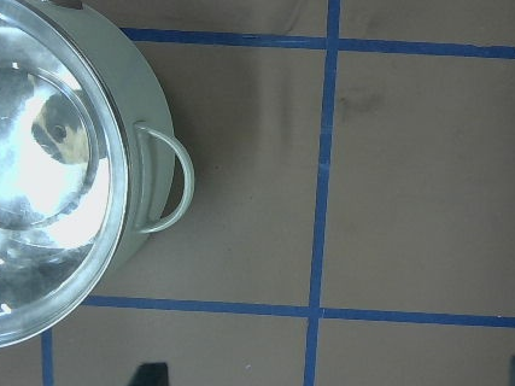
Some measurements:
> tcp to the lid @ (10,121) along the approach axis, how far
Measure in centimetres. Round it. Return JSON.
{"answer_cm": 24}
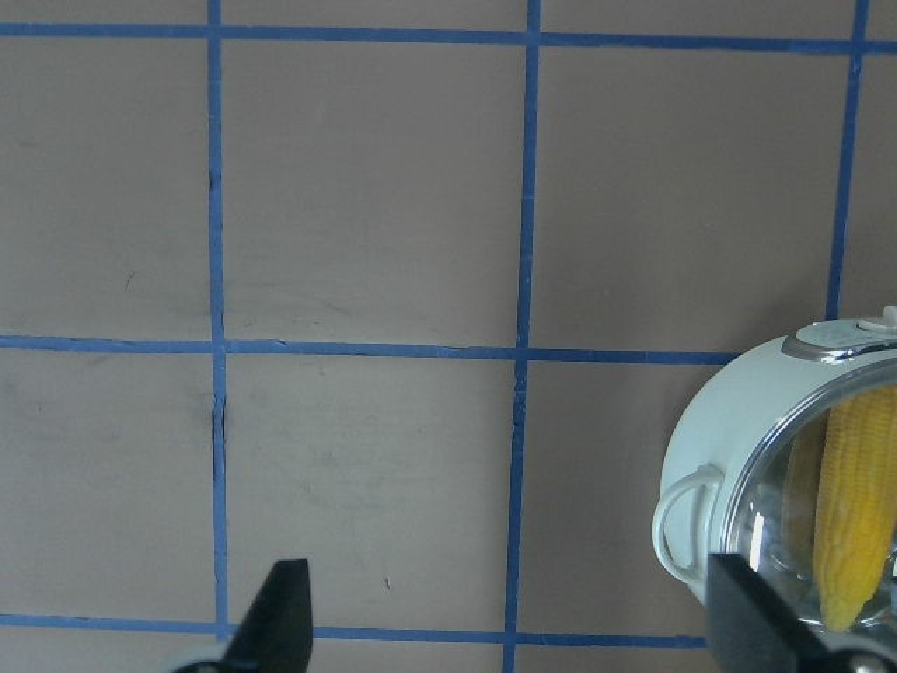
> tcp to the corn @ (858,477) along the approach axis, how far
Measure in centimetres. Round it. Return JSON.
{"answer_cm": 26}
